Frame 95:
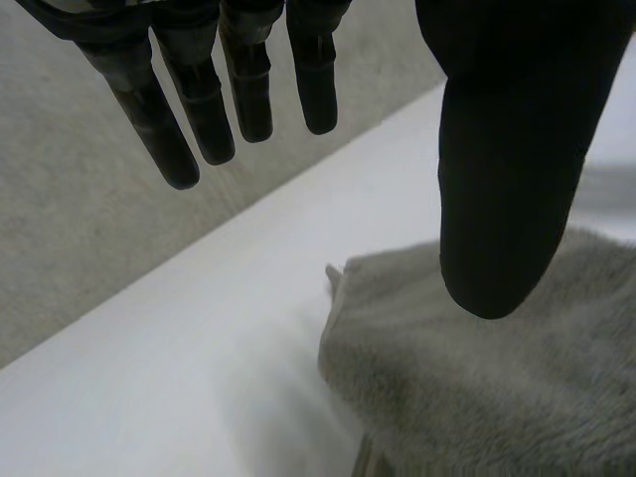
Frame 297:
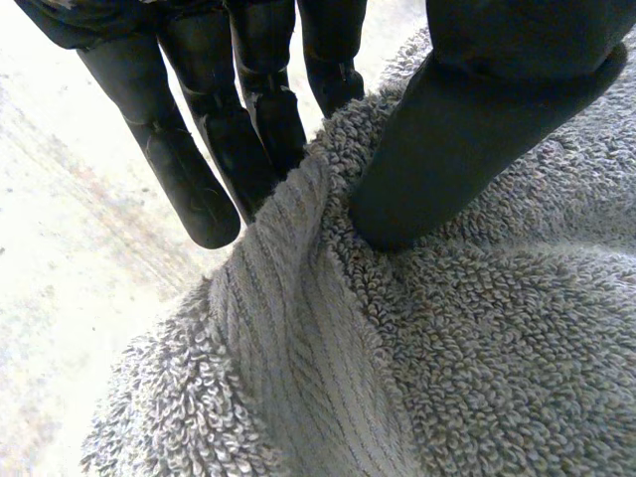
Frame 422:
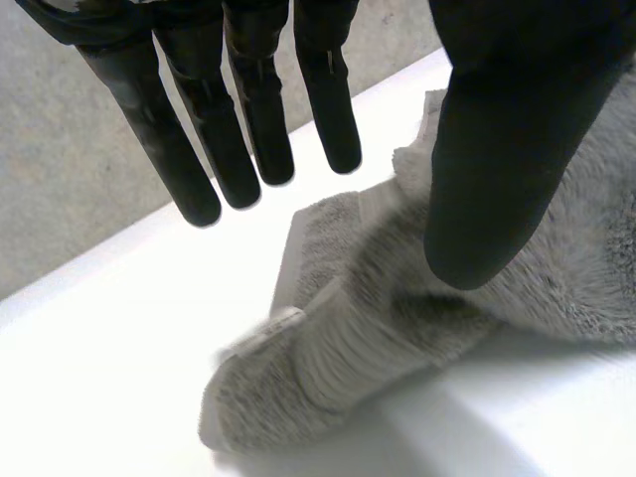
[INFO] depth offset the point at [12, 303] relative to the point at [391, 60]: -25.8 cm.
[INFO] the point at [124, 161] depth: 65.8 cm.
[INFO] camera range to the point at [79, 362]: 36.7 cm.
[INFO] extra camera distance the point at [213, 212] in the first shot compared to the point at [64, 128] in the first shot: 13.8 cm.
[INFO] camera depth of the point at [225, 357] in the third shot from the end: 39.7 cm.
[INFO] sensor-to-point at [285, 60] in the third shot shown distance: 74.1 cm.
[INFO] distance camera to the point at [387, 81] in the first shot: 83.5 cm.
